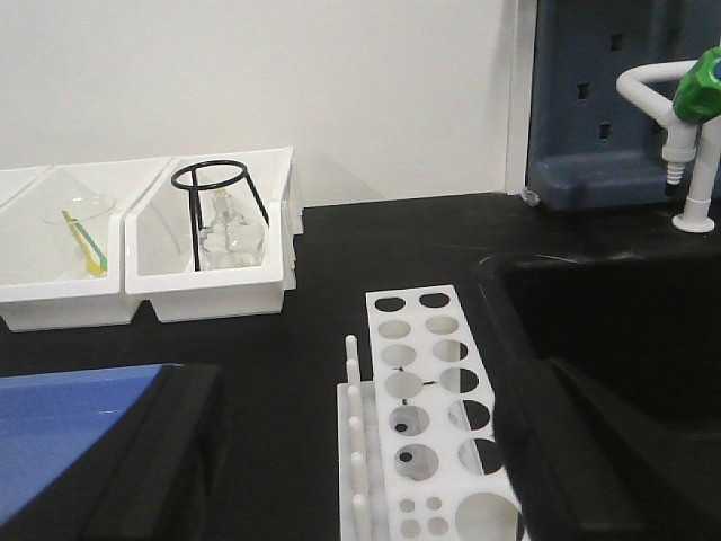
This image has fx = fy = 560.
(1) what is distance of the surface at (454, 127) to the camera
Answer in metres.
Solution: 0.761 m
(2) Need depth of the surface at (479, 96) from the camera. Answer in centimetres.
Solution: 74.0 cm
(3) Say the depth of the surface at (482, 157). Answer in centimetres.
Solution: 78.1 cm
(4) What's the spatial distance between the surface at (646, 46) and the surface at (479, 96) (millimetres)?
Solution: 200 mm
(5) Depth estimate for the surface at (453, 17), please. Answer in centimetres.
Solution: 69.3 cm
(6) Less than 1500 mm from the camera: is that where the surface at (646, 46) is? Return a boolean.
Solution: true
